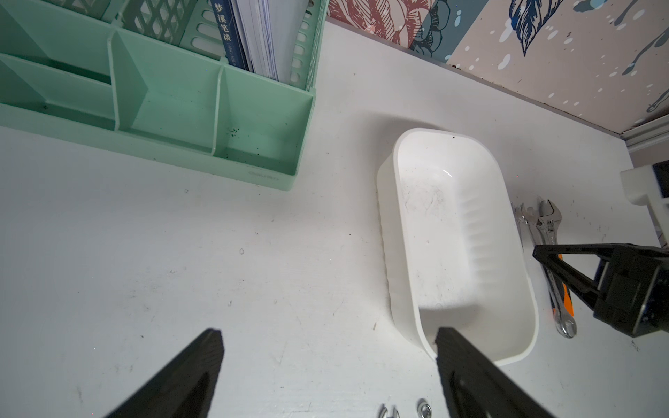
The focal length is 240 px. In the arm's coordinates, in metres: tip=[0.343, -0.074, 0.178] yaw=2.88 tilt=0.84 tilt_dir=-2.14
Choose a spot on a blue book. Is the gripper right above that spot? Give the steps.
Blue book: pixel (228, 23)
Going straight down, the gripper lands at: (279, 307)
Gap right in the picture ≈ -0.066 m
Gap up in the picture ≈ 0.198 m
Picture right, in the arm's axes = (cos(yaw), sin(yaw)) = (cos(2.88), sin(2.88)) = (-0.966, 0.259)
Picture up, in the arm's axes = (-sin(yaw), cos(yaw)) = (-0.259, -0.966)
Move = gap right * picture right + gap up * picture up = -0.066 * (-0.966, 0.259) + 0.198 * (-0.259, -0.966) = (0.012, -0.208) m
Target = tip + move = (0.343, -0.074) + (0.012, -0.208) = (0.355, -0.282) m
Length of the move = sqrt(0.012^2 + (-0.208)^2) = 0.208 m
Lined up (within 0.02 m)? 0.208 >= 0.02, so no
